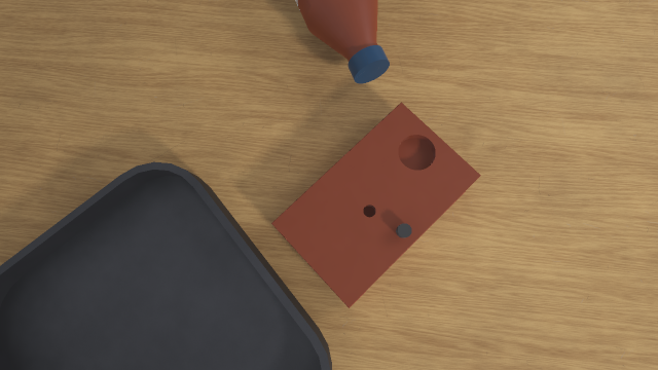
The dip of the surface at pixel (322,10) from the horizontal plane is 52 deg.
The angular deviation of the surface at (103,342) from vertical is 90 deg.
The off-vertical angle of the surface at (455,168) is 90 deg.
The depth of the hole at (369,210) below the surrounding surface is 8 millimeters.
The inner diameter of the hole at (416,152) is 28 millimeters.
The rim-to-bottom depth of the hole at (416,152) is 8 millimeters.
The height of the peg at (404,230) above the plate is 8 millimeters.
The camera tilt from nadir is 12 deg.
